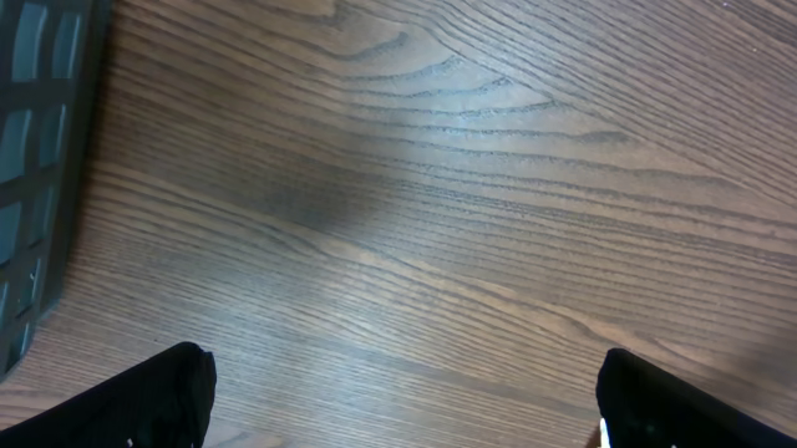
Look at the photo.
From fingertips to the grey basket seen at (51, 30), what's the distance?
Answer:
17 cm
